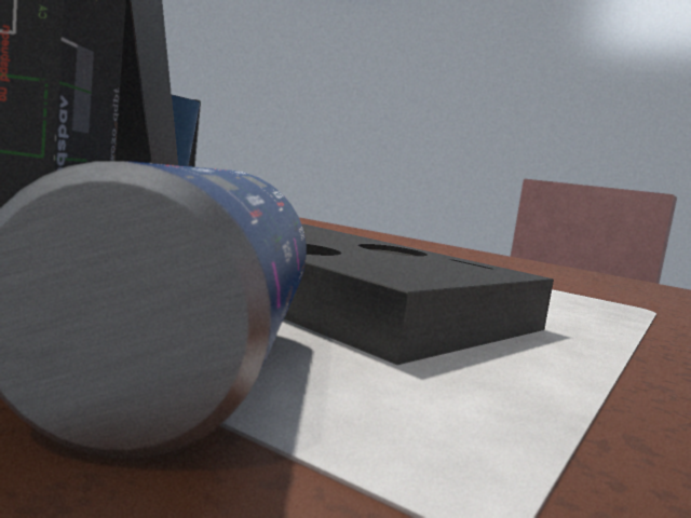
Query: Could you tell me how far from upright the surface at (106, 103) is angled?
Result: About 0 degrees
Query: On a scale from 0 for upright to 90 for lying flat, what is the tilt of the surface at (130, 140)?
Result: About 30 degrees
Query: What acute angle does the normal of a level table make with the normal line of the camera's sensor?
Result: About 82 degrees
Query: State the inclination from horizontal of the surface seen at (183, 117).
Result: About 84 degrees
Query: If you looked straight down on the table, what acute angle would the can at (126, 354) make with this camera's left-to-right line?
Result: About 90 degrees
